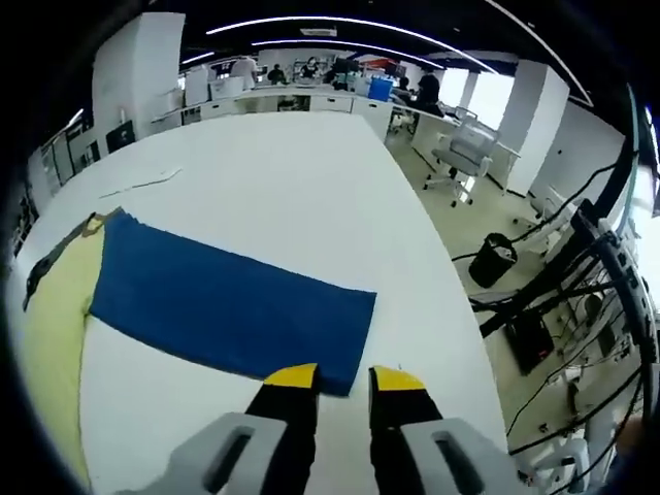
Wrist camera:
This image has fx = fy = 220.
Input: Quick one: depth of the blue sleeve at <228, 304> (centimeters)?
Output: about 17.1cm
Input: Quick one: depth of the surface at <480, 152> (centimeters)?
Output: about 173.8cm
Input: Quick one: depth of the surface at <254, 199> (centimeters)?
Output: about 28.0cm
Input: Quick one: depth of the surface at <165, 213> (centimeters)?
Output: about 24.9cm
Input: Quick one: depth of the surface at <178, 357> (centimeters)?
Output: about 13.5cm
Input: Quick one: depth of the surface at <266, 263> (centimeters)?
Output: about 21.0cm
